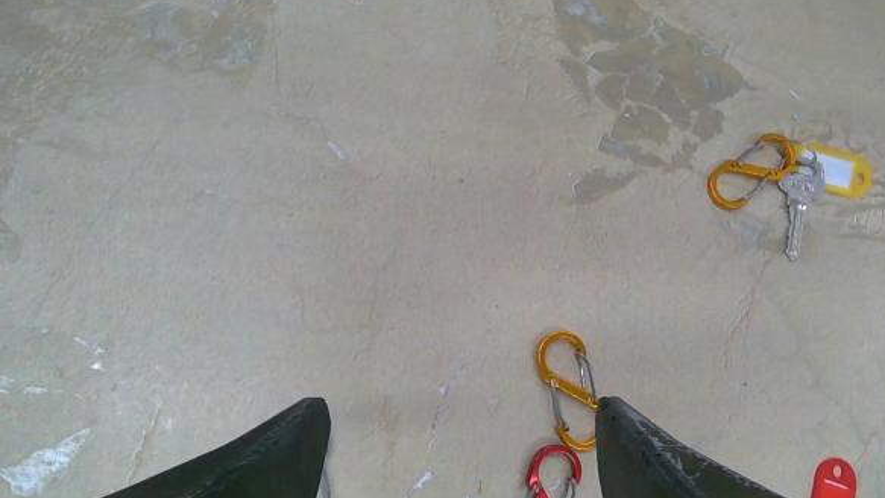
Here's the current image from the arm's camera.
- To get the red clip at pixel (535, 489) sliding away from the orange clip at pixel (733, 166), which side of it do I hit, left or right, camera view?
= right
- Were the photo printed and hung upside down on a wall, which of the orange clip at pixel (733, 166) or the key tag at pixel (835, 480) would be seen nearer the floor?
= the orange clip
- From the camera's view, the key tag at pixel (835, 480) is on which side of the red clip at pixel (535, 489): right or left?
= right
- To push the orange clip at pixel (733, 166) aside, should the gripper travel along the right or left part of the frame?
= right
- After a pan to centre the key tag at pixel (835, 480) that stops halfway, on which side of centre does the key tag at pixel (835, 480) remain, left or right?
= right
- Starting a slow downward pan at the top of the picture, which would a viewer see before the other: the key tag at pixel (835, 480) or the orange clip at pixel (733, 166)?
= the orange clip
